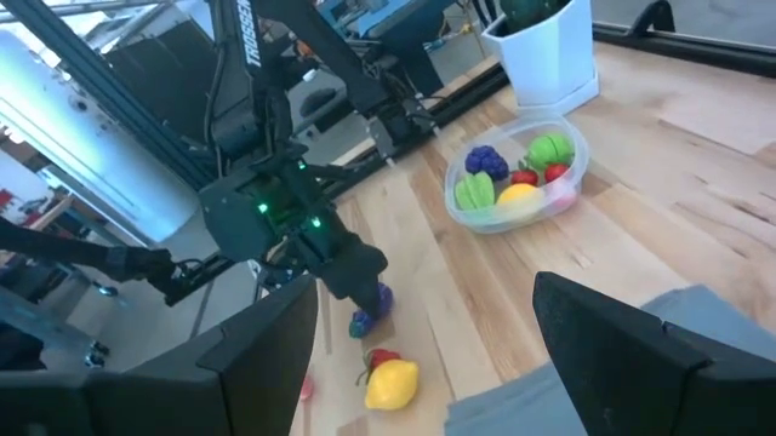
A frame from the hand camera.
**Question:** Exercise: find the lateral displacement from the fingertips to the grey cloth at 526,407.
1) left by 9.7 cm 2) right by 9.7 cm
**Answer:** 2) right by 9.7 cm

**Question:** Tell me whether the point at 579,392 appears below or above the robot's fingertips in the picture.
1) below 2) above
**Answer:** 1) below

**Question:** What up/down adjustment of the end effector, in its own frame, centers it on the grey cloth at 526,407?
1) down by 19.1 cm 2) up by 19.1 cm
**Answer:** 1) down by 19.1 cm

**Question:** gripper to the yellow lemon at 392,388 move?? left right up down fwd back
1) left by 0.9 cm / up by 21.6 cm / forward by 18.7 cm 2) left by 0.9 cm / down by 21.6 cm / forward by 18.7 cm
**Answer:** 2) left by 0.9 cm / down by 21.6 cm / forward by 18.7 cm

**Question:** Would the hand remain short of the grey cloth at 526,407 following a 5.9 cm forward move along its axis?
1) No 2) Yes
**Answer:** 2) Yes

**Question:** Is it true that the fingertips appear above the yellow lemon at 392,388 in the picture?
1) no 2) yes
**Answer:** 2) yes

